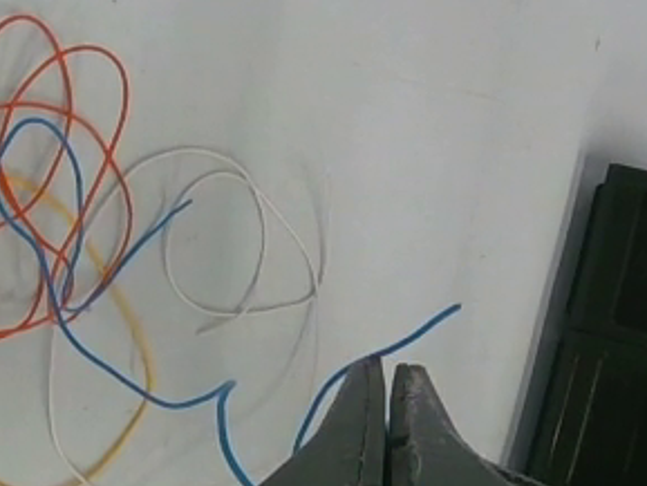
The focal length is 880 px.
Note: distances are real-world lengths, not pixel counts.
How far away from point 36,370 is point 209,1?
0.613ft

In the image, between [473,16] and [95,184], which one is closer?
[95,184]

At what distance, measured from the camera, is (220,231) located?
44.3cm

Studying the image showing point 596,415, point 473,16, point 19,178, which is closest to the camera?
point 19,178

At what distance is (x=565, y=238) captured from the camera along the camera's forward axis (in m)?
0.625

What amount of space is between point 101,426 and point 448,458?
0.343m

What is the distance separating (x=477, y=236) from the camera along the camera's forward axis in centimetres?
56.4

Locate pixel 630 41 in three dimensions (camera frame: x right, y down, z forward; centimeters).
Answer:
(23.2, -15.2, 64.6)

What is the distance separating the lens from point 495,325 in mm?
587

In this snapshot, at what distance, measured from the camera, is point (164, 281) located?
0.426m

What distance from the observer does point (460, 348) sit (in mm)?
566

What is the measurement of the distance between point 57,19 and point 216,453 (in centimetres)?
22.4

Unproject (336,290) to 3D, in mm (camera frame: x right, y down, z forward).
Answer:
(8, 27, 494)

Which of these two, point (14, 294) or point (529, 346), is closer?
point (14, 294)

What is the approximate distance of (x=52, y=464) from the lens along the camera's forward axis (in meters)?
0.401

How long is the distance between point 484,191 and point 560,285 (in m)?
0.115

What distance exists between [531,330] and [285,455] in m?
0.219

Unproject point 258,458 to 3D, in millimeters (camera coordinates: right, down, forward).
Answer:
(-34, 116, 474)

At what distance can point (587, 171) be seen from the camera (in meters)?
0.631

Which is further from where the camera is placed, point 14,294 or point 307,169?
point 307,169

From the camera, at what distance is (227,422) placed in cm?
45.8

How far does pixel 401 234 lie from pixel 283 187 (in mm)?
92

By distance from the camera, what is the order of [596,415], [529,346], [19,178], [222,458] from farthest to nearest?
1. [596,415]
2. [529,346]
3. [222,458]
4. [19,178]
